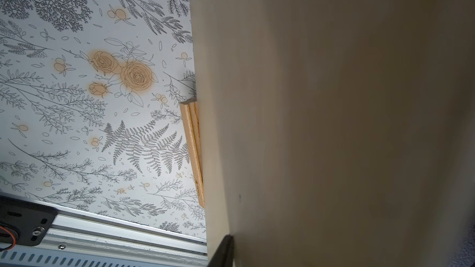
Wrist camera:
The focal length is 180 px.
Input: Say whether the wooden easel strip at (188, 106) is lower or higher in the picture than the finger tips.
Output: Higher
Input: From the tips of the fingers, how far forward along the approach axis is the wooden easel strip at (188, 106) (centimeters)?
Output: 20.6 cm
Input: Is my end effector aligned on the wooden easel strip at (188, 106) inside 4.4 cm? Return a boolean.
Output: False
